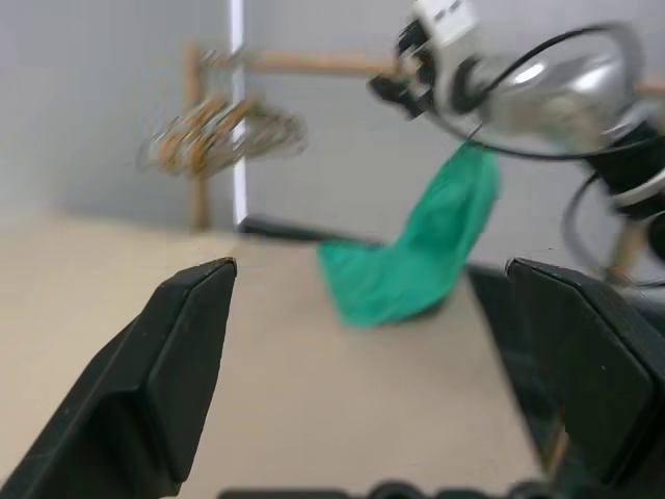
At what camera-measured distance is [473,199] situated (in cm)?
50.8

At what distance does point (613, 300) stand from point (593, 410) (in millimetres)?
20

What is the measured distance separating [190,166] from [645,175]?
576 mm

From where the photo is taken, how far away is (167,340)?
2.59 inches

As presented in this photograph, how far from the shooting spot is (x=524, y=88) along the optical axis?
0.357 metres

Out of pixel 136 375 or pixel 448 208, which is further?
pixel 448 208

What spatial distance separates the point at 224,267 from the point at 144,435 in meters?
0.041

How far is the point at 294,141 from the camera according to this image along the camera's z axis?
0.805 meters

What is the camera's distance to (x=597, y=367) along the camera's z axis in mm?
71

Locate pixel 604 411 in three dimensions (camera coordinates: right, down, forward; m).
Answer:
(0.047, 0.028, 0.070)

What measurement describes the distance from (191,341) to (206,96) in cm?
74.0

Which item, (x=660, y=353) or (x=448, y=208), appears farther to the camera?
(x=448, y=208)

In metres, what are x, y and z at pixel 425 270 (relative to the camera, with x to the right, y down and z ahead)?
(0.132, 0.027, 0.570)

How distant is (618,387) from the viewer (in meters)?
0.066

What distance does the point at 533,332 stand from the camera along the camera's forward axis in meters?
0.096

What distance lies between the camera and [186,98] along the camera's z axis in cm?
72.4

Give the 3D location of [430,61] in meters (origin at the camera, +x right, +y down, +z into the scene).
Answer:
(0.101, -0.190, 0.408)

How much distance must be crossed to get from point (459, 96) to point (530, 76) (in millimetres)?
68

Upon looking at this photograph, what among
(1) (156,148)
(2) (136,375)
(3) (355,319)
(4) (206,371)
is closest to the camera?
(2) (136,375)

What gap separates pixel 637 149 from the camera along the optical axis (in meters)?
0.327

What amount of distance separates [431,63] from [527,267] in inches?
14.62

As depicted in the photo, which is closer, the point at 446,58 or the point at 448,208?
the point at 446,58

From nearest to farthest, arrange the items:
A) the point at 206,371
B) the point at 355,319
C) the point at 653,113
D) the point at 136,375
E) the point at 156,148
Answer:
the point at 136,375 < the point at 206,371 < the point at 653,113 < the point at 355,319 < the point at 156,148
